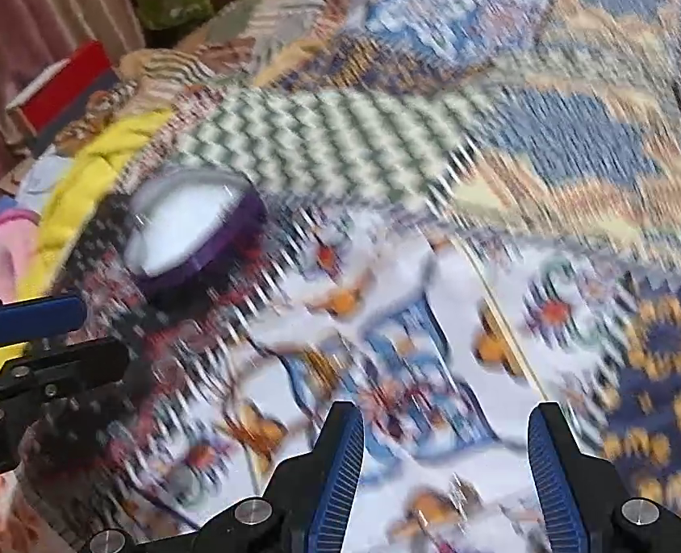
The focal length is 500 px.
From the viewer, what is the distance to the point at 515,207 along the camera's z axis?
271mm

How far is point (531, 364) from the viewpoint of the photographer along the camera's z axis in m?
0.225

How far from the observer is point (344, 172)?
0.319 metres

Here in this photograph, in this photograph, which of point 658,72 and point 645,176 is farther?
point 658,72

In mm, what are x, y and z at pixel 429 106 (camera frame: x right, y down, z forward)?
(60, -123, 340)

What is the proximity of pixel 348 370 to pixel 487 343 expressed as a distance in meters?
0.072

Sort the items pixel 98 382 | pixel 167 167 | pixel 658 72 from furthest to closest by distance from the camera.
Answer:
pixel 658 72, pixel 167 167, pixel 98 382

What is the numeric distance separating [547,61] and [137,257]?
430mm

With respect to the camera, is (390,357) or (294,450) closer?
(294,450)

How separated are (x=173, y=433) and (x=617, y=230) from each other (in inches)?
10.48

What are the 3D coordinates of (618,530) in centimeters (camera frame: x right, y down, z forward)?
(4.3, 4.2, 6.4)

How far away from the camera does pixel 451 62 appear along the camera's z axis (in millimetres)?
521

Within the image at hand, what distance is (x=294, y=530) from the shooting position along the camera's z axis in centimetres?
7.6

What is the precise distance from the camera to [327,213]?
0.310 metres

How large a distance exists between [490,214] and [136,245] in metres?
0.226

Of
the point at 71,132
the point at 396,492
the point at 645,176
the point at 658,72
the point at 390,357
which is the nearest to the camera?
the point at 396,492

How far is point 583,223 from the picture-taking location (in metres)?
0.255

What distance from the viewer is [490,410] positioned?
0.224 meters

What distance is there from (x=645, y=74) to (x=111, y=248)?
528mm

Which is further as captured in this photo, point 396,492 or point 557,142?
point 557,142

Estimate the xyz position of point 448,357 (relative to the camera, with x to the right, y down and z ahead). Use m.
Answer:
(0.053, 0.040, 0.241)

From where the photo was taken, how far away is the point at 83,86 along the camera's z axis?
107.1cm

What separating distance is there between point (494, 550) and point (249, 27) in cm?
111.9
